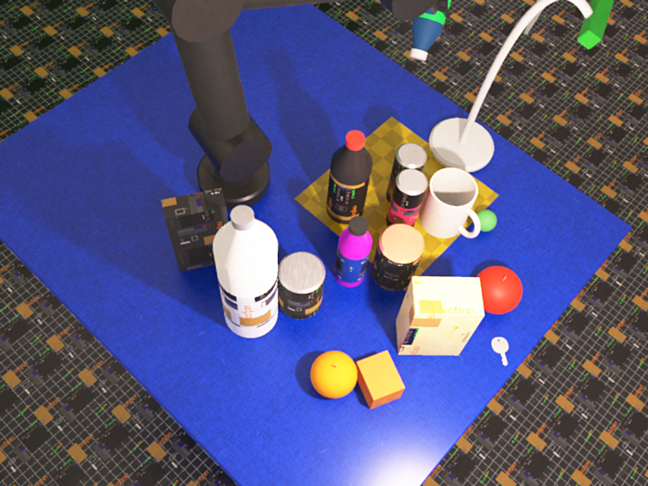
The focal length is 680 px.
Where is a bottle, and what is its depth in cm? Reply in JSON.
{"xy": [426, 32], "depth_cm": 120.0}
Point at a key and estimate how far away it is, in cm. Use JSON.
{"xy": [500, 347], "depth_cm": 113.3}
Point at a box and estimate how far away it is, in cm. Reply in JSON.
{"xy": [438, 315], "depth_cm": 98.2}
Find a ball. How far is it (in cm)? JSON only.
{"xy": [487, 220], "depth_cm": 121.6}
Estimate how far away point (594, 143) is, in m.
2.56
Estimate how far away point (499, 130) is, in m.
2.57
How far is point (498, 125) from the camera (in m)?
2.58
